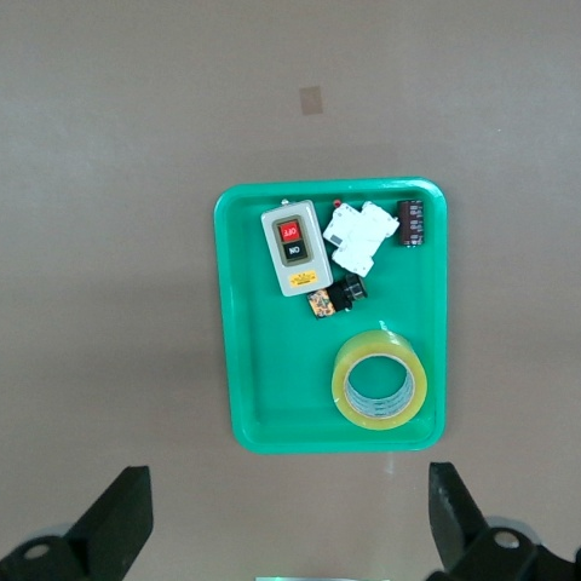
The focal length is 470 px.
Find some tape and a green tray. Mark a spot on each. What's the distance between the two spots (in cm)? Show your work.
Tape: at (386, 412), depth: about 56.7 cm
Green tray: at (282, 350), depth: about 59.2 cm
Offset in the image plane: about 14.7 cm
Depth offset = 59.2 - 56.7 = 2.5 cm
Total distance = sqrt(offset in the image plane^2 + depth offset^2) = sqrt(14.7^2 + 2.5^2) = 14.9 cm
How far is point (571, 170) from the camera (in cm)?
53.6
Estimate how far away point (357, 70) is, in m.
0.521
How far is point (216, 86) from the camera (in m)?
0.529
